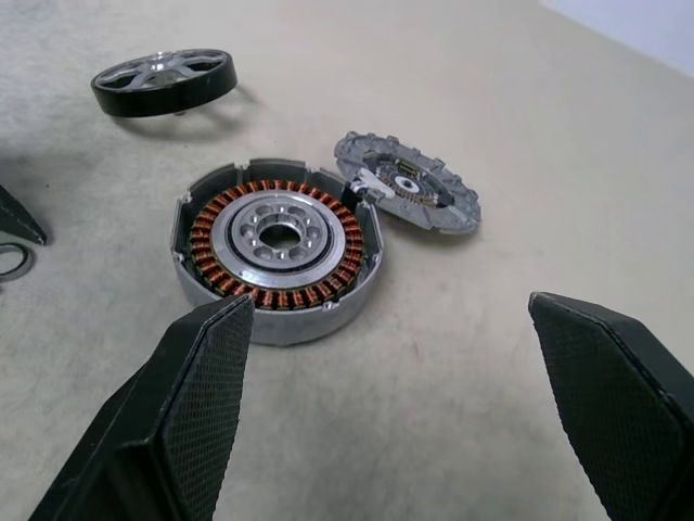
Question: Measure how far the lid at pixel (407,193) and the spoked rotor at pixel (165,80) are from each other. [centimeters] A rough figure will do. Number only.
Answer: 14

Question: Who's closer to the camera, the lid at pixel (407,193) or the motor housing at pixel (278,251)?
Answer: motor housing

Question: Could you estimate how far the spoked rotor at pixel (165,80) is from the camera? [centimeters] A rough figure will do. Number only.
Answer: 23

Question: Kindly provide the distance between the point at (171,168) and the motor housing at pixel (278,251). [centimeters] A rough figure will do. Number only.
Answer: 10

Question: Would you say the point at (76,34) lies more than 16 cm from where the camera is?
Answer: yep

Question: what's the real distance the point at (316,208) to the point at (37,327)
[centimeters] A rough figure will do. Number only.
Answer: 12

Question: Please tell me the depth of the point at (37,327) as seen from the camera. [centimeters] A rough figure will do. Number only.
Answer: 17

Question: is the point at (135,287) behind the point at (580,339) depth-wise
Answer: yep

